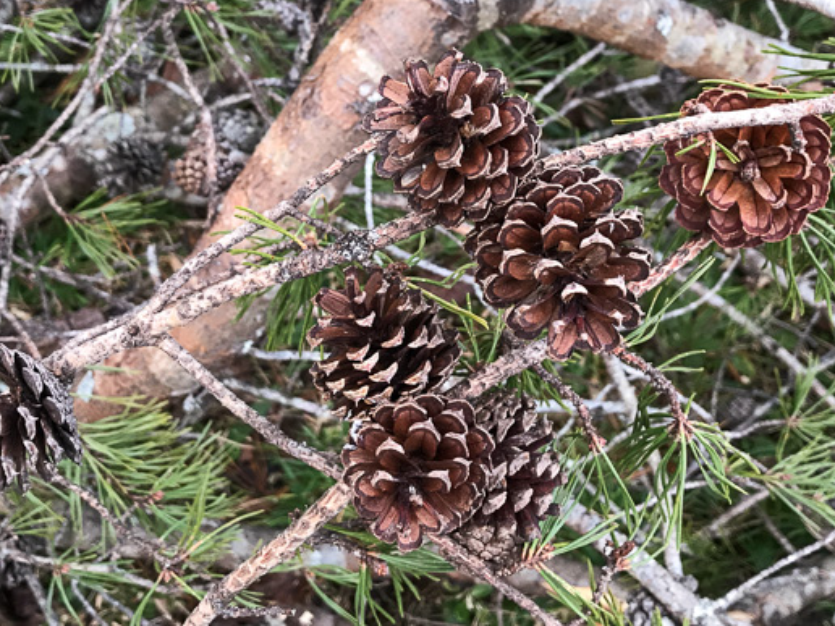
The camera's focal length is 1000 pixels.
The real width of the pine cone located at column 563, row 261 is roughly 4.9 centimeters.
Seen from the camera, the pine cone located at column 563, row 261 lies at a depth of 28.7 centimeters.
